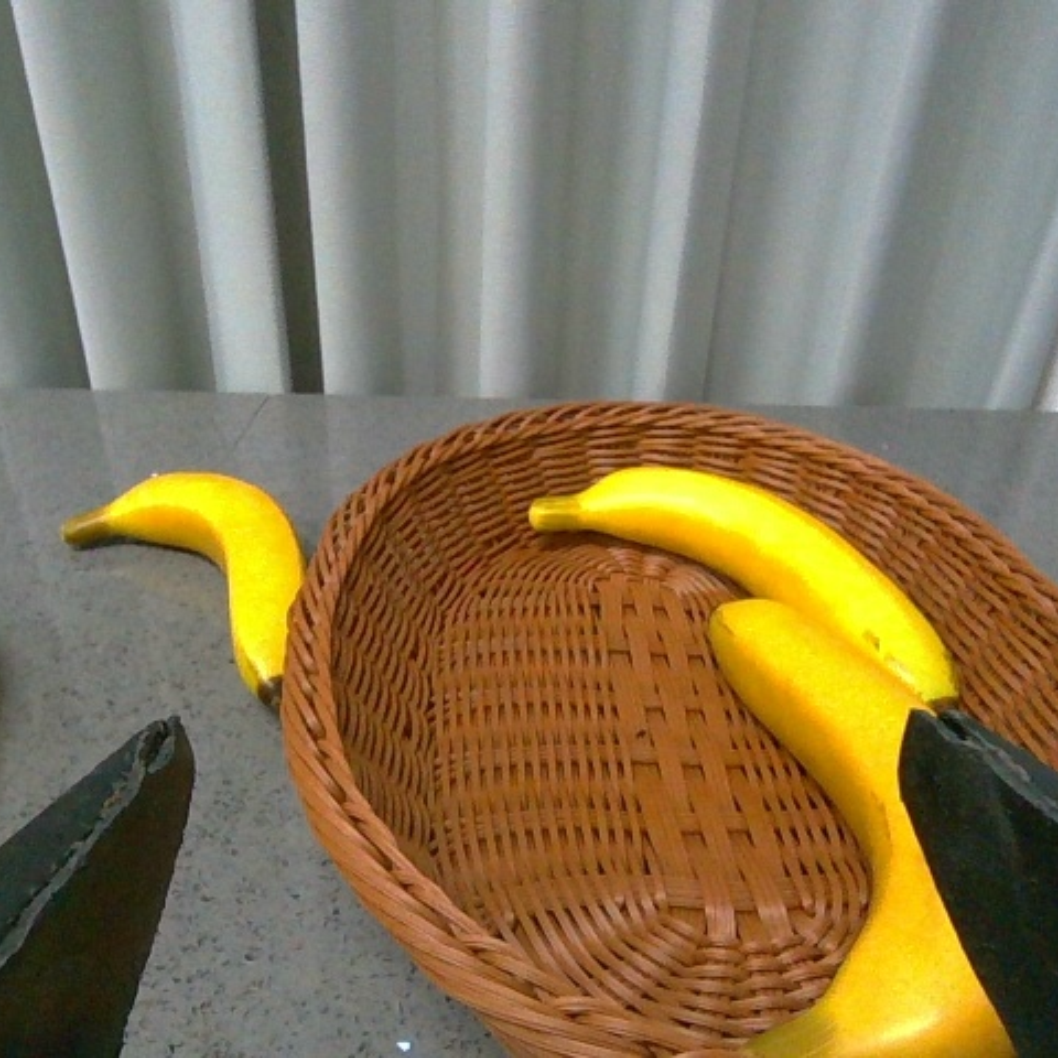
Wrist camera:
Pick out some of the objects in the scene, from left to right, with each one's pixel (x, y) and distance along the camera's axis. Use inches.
1. yellow banana: [228, 521], 15.8 in
2. yellow banana: [776, 549], 14.1 in

